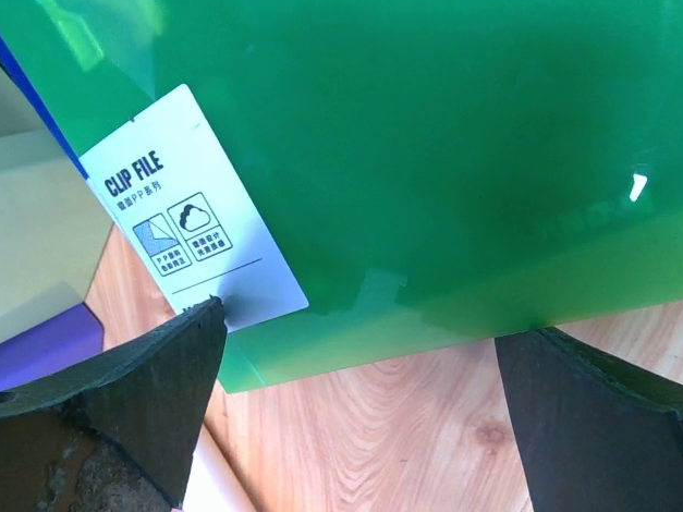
How far is the green folder at pixel (523, 155) from my fingertips?
a) 4 cm
b) 2 cm
c) 7 cm
c)
